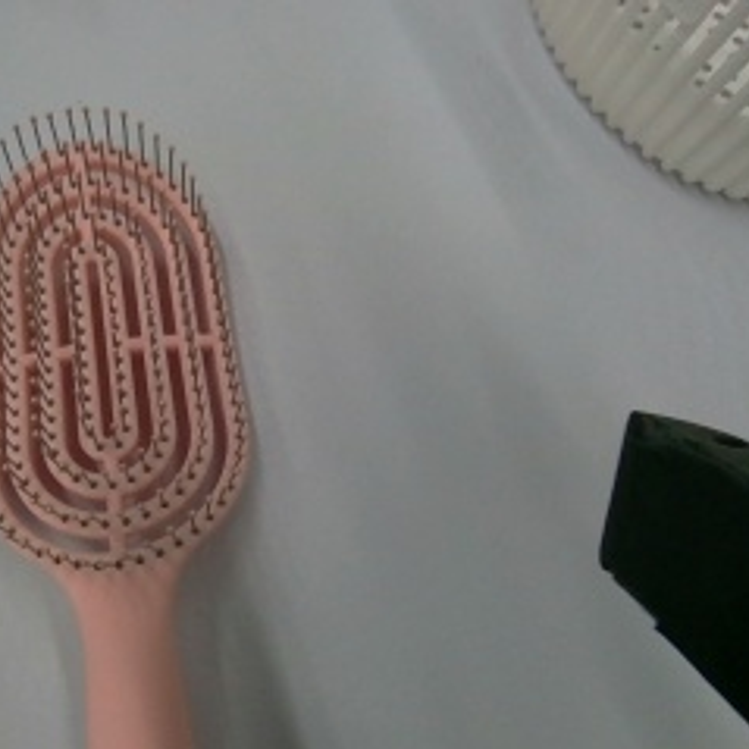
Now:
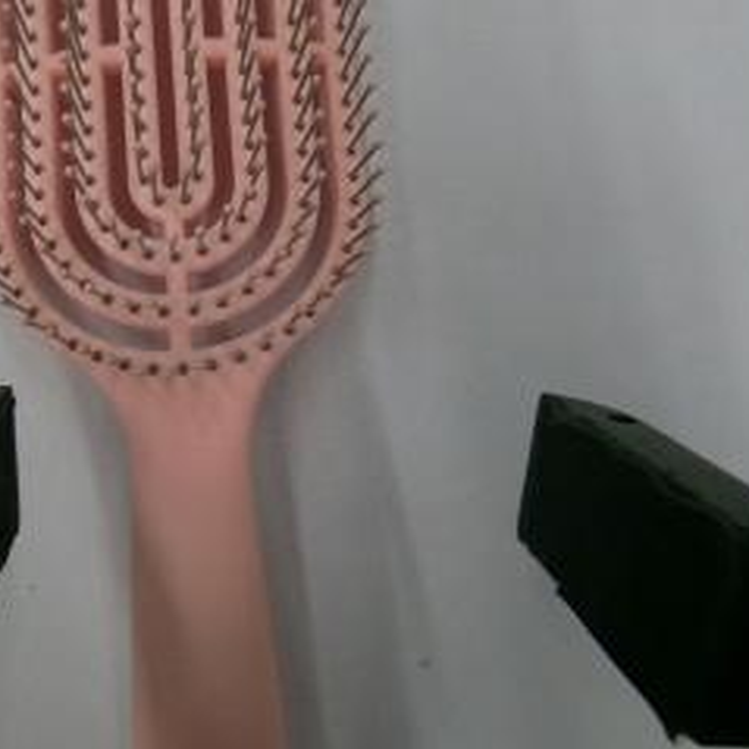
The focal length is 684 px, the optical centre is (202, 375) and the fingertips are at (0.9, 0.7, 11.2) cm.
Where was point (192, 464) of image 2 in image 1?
[127, 637]
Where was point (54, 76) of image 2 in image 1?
[27, 369]
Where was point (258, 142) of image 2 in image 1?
[167, 402]
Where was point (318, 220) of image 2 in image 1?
[213, 452]
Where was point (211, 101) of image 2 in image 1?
[134, 378]
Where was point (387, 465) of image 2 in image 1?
[289, 633]
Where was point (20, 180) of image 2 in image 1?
[3, 440]
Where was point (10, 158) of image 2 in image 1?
out of view
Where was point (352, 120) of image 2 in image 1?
[232, 382]
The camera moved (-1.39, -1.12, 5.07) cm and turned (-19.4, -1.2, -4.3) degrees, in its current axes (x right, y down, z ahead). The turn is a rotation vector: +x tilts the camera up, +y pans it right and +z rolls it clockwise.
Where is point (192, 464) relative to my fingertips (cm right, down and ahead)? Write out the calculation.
Match in image 1: (127, 637)
Lens distortion: small
With the camera's turn undone = (127, 637) rotated by (19.4, 1.2, 4.3) degrees = (136, 388)
Parallax in y = 388 - 464 = -76 px
Pixels from centre = 388 - 375 = 13 px
Depth = (focal length * move down - pixels from centre * move ahead) / parallax = (684 * (-1.12) - 13 * 5.07) / (-76) = (-766.08 - 65.91) / (-76) = -831.99 / (-76) = 10.9 cm
Right of the camera = (x - centre x) * depth / focal length = (192 - 202) * 10.9 / 684 = -0.2 cm
Down from the camera = (y - centre y) * depth / focal length = (464 - 375) * 10.9 / 684 = 1.4 cm
From the fingertips = (right, down, depth) - fingertips = (-0.2, 1.4, 10.9) - (0.9, 0.7, 11.2) = (-1.1, 0.7, -0.3) cm
If I closed now, would that point be between the fingertips? yes
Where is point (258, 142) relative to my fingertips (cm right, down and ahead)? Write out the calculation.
Match in image 1: (167, 402)
Lens distortion: small
With the camera's turn undone = (167, 402) rotated by (19.4, 1.2, 4.3) degrees = (187, 162)
Parallax in x = 187 - 258 = -71 px
Pixels from centre = 187 - 202 = -15 px
Depth = (focal length * move right - pixels from centre * move ahead) / parallax = (684 * (-1.39) - (-15) * 5.07) / (-71) = (-950.76 - (-76.05)) / (-71) = -874.71 / (-71) = 12.3 cm
Right of the camera = (x - centre x) * depth / focal length = (258 - 202) * 12.3 / 684 = 1.0 cm
Down from the camera = (y - centre y) * depth / focal length = (142 - 375) * 12.3 / 684 = -4.2 cm
From the fingertips = (right, down, depth) - fingertips = (1.0, -4.2, 12.3) - (0.9, 0.7, 11.2) = (0.1, -4.9, 1.1) cm
If I closed now, would that point be between the fingertips? no
